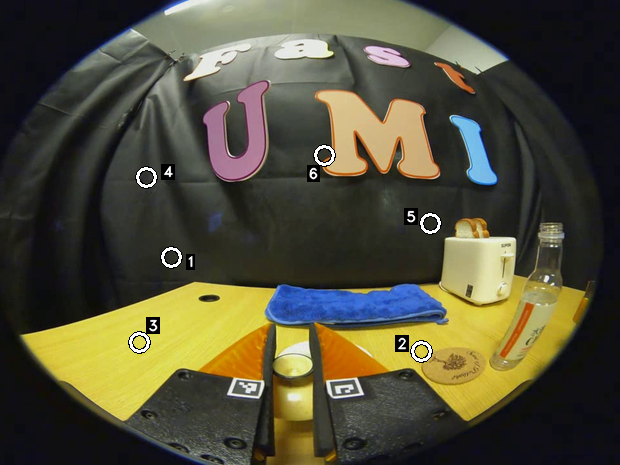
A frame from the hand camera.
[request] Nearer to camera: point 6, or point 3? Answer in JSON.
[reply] {"estimate": "point 3"}
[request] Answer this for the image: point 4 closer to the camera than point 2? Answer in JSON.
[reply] {"estimate": false}
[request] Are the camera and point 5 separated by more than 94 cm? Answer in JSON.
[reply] {"estimate": false}
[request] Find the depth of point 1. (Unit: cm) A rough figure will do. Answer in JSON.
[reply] {"estimate_cm": 55}
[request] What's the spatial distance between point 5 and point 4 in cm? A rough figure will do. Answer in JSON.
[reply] {"estimate_cm": 88}
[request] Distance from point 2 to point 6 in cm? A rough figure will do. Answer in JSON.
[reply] {"estimate_cm": 51}
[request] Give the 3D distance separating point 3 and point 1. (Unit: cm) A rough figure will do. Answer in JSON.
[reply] {"estimate_cm": 42}
